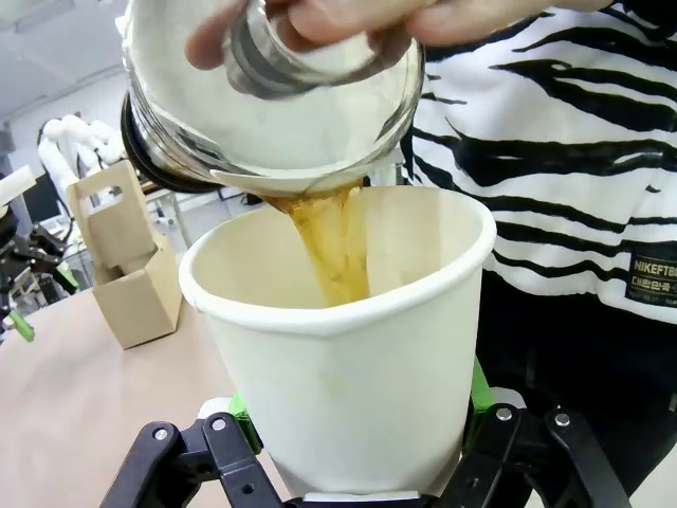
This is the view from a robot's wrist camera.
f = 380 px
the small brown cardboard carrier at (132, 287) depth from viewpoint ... 0.42m.
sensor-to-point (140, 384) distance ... 0.37m.
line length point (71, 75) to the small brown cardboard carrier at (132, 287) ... 6.13m.
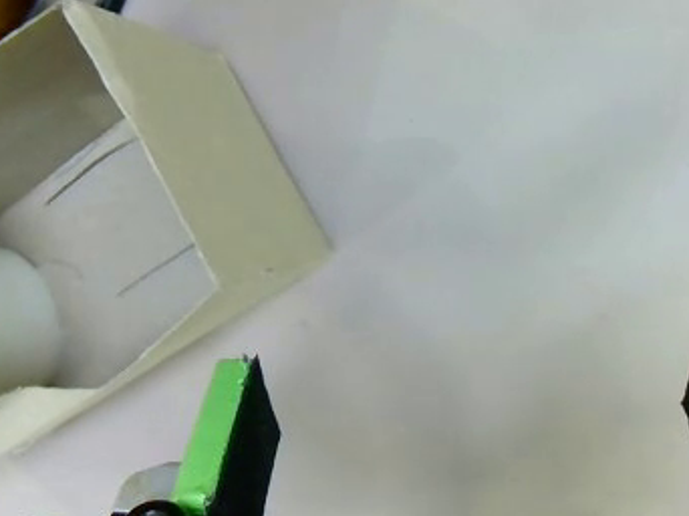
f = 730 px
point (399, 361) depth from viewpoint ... 0.25m.
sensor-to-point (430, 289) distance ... 0.24m.
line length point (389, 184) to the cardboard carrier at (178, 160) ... 0.09m.
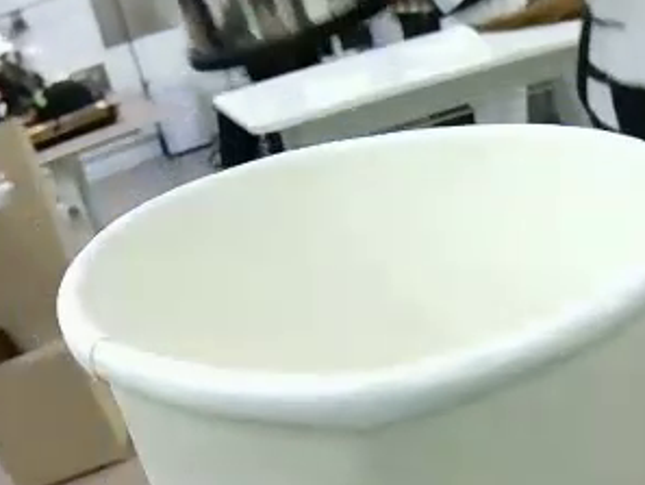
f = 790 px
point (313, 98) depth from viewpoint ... 1.60m.
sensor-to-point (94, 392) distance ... 0.49m.
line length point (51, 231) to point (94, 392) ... 0.12m.
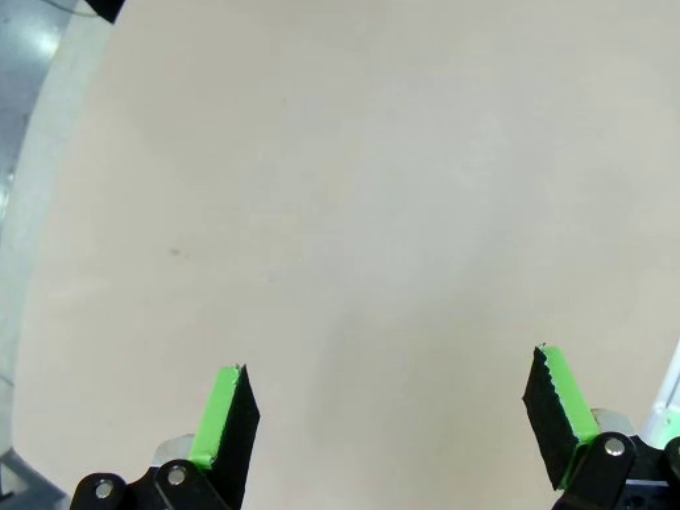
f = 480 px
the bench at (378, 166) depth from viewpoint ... 0.37m.
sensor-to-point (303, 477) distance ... 0.39m.
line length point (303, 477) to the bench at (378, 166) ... 0.27m.
